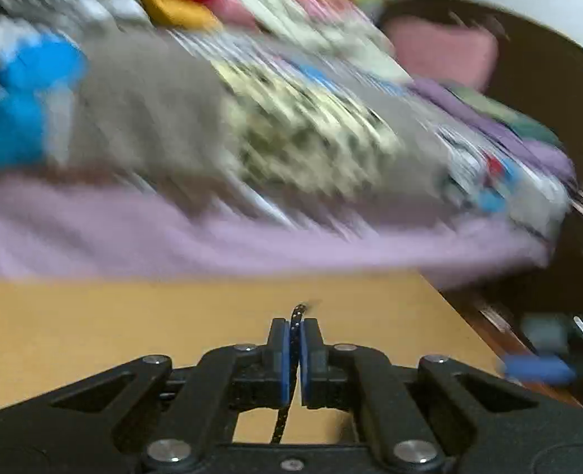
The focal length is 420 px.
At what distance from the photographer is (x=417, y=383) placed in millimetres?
95

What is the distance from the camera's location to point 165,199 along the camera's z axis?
17.98 inches

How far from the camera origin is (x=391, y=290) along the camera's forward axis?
0.59m

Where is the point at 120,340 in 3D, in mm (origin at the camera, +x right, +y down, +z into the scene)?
(-150, 91, 337)

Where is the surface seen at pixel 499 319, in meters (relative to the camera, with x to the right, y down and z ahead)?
(0.717, 0.287, 1.297)

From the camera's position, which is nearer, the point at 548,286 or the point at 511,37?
the point at 548,286

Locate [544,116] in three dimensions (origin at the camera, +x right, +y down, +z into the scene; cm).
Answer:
(95.8, -45.4, 132.3)

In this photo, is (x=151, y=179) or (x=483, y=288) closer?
(x=151, y=179)

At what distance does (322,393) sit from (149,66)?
407 mm

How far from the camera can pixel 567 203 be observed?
1182 mm

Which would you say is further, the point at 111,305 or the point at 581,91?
the point at 581,91

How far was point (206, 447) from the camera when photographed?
6.1 centimetres

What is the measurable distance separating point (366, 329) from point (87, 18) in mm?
502

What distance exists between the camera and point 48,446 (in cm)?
5.3

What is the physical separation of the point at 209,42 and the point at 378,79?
92.0cm

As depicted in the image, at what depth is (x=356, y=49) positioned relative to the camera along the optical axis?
145.2 cm

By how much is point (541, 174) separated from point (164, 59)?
1.11 metres

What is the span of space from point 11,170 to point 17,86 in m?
0.08

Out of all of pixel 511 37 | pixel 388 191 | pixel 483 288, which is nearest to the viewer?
pixel 388 191

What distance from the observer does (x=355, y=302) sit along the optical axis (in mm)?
527

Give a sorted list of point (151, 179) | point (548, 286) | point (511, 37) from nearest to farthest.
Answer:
1. point (151, 179)
2. point (548, 286)
3. point (511, 37)

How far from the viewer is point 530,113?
136.4 cm

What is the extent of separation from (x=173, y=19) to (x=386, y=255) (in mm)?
552
